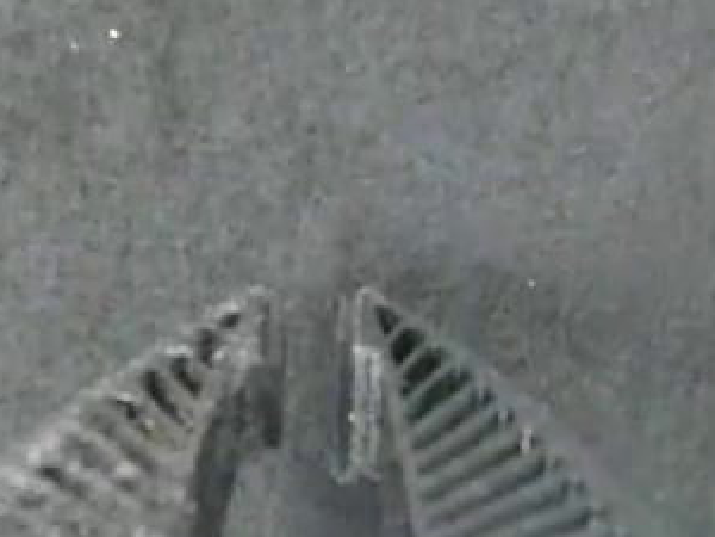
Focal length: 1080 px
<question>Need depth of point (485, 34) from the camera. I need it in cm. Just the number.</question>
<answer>13.8</answer>
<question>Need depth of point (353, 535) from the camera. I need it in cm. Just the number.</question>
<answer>13.6</answer>
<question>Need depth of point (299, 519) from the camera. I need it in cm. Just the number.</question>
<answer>13.6</answer>
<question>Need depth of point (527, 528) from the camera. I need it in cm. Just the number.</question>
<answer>9.5</answer>
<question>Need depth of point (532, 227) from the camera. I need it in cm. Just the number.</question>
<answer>13.8</answer>
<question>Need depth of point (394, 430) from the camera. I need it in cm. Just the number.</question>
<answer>10.8</answer>
